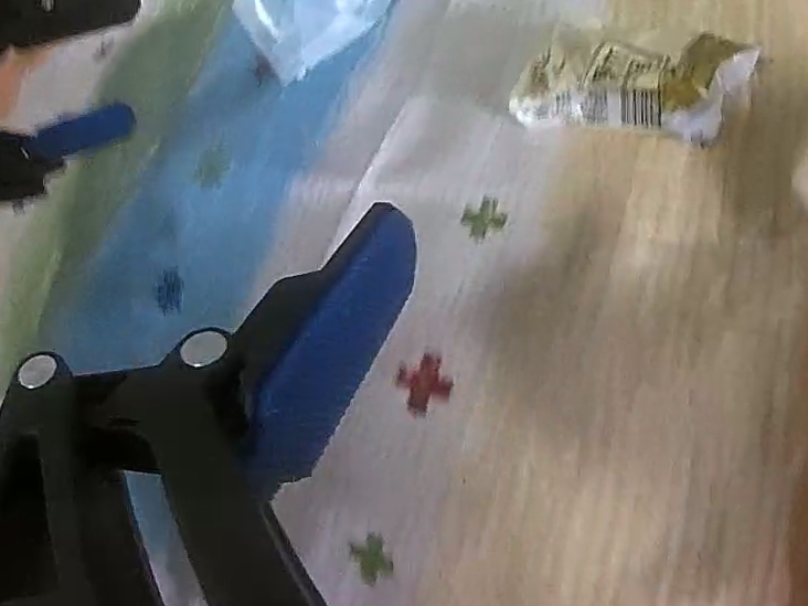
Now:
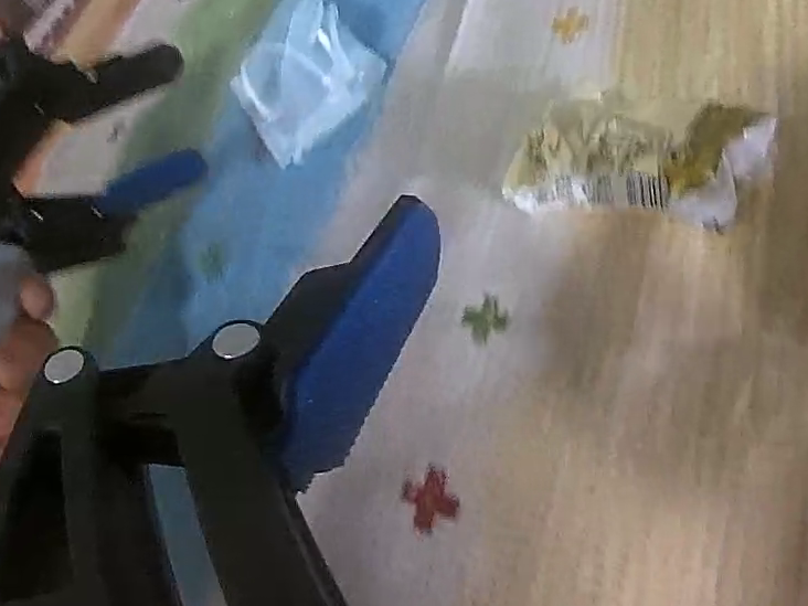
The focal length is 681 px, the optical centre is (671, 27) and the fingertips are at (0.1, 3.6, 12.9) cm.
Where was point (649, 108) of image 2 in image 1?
[646, 37]
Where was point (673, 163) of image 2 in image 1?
[671, 77]
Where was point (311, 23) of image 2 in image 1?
out of view
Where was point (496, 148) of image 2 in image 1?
[498, 72]
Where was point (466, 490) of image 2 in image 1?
[459, 373]
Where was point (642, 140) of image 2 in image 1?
[642, 61]
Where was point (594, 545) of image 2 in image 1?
[579, 422]
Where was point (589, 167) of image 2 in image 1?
[593, 82]
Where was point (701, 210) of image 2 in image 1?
[690, 124]
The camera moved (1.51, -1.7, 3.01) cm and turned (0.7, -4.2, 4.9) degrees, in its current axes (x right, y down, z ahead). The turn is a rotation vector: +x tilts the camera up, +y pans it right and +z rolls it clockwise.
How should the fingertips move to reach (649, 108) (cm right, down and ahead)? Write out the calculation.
Match in image 1: (646, 37)
Lens distortion: small
Without the rotation = (646, 37) rotated by (-0.7, 4.2, -4.9) degrees = (697, 45)
Shift in y = 45 - 108 = -63 px
Pixels from centre = 45 - 27 = 18 px
Depth = (focal length * move down - pixels from centre * move ahead) / shift = (681 * (-1.7) - 18 * 3.01) / (-63) = (-1157.7 - 54.18) / (-63) = -1211.88 / (-63) = 19.2 cm
Right of the camera = (x - centre x) * depth / focal length = (649 - 671) * 19.2 / 681 = -0.6 cm
Down from the camera = (y - centre y) * depth / focal length = (108 - 27) * 19.2 / 681 = 2.3 cm
Offset = (right, down, depth) - fingertips = (-0.6, 2.3, 19.2) - (0.1, 3.6, 12.9) = (-0.7, -1.3, 6.3) cm
Between the fingers? no
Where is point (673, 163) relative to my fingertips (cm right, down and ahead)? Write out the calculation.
Match in image 1: (671, 77)
Lens distortion: small
Without the rotation = (671, 77) rotated by (-0.7, 4.2, -4.9) degrees = (726, 83)
Shift in y = 83 - 163 = -80 px
Pixels from centre = 83 - 27 = 56 px
Depth = (focal length * move down - pixels from centre * move ahead) / shift = (681 * (-1.7) - 56 * 3.01) / (-80) = (-1157.7 - 168.56) / (-80) = -1326.26 / (-80) = 16.6 cm
Right of the camera = (x - centre x) * depth / focal length = (673 - 671) * 16.6 / 681 = 0.0 cm
Down from the camera = (y - centre y) * depth / focal length = (163 - 27) * 16.6 / 681 = 3.3 cm
Offset = (right, down, depth) - fingertips = (0.0, 3.3, 16.6) - (0.1, 3.6, 12.9) = (-0.1, -0.3, 3.7) cm
Between the fingers? no
